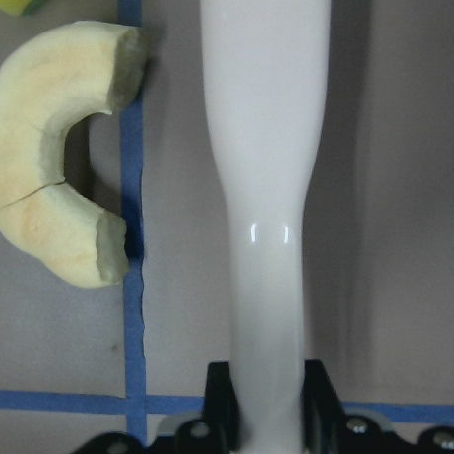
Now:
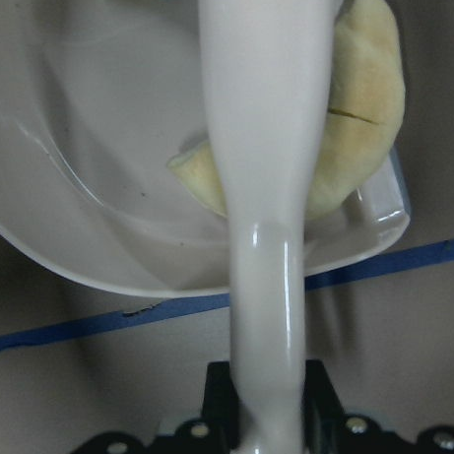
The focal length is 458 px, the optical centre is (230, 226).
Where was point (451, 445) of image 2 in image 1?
on the gripper
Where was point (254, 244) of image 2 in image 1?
moved
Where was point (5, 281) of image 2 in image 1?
out of view
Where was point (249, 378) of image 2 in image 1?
moved
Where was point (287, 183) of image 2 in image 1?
moved
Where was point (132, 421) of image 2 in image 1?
out of view
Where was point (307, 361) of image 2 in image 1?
on the gripper
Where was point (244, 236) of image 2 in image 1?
moved
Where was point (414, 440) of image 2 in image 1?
on the gripper
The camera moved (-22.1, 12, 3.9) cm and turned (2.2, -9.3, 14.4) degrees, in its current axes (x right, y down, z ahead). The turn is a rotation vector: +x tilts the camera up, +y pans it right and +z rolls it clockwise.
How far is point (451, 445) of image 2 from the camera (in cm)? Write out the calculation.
Same point in image 1: it moves with the camera, so can't triangulate
Estimated depth ≈ 10.3 cm
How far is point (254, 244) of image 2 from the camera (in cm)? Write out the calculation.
Same point in image 1: it moved, so can't triangulate
Estimated depth ≈ 14.0 cm
